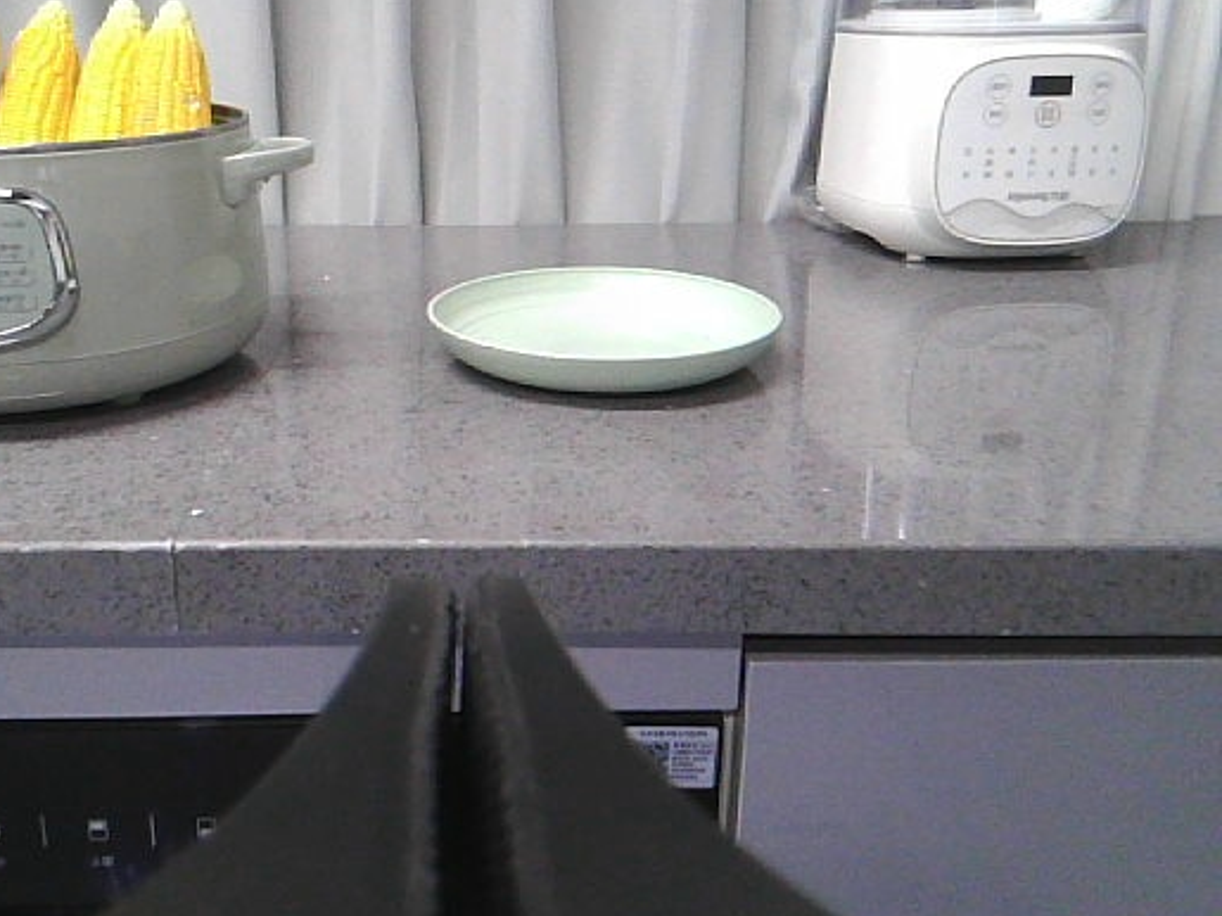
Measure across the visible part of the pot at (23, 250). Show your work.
True size ≈ 12.2 cm
Opposite edges: (22, 147), (27, 408)
Size in pixels = √((27 − 22)² + (408 − 147)²) = 261 px
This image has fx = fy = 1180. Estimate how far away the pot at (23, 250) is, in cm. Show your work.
Distance = focal length × true size ÷ size in pixels = 1180 × 12.2 ÷ 261 = 55.2 cm
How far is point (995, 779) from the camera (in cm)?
49.7
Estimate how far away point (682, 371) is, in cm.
58.8
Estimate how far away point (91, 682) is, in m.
0.490
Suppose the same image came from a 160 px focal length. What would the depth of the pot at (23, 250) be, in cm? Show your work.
Distance = focal length × true size ÷ size in pixels = 160 × 12.2 ÷ 261 = 7.5 cm
